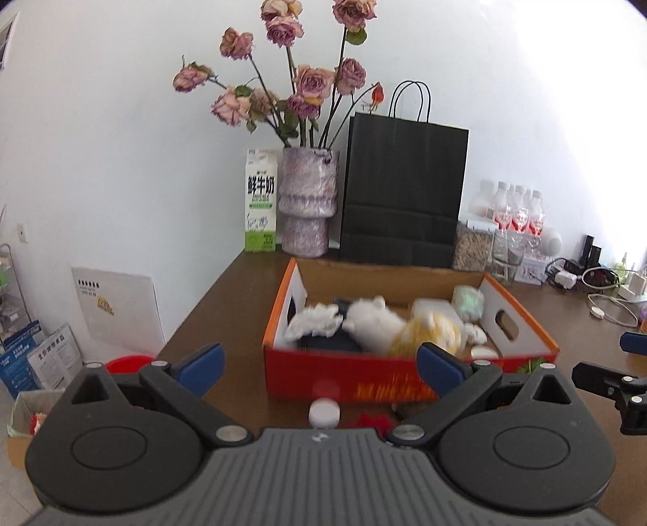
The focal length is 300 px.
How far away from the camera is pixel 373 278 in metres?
0.479

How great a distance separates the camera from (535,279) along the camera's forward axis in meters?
0.628

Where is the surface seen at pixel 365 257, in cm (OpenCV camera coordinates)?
(10.0, -2.9, 67.1)

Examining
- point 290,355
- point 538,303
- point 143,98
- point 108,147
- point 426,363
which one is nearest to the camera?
point 426,363

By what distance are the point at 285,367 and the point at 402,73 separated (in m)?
0.706

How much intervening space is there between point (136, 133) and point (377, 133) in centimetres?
67.9

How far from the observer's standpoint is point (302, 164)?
23.59 inches

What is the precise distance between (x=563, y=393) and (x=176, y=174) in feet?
2.893

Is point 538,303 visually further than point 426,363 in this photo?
Yes

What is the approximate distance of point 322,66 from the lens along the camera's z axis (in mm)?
615

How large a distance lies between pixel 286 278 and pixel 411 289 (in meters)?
0.211

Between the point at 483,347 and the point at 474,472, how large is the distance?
1.316 feet

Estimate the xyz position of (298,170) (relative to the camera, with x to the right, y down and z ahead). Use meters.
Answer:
(-0.047, -0.210, 0.606)

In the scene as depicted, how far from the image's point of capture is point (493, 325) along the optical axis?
408 mm

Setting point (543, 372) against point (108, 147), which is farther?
point (108, 147)

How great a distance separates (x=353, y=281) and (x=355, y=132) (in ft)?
1.066

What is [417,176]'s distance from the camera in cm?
60.6

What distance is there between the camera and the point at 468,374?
0.096 m

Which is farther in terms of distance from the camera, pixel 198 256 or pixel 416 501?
pixel 198 256

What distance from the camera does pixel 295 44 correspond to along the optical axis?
23.38 inches

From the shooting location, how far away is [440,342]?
26.0 cm

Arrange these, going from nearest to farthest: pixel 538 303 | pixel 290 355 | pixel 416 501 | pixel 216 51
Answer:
pixel 416 501, pixel 290 355, pixel 538 303, pixel 216 51

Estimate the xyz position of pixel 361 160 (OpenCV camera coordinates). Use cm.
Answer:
(8.5, -23.3, 60.4)
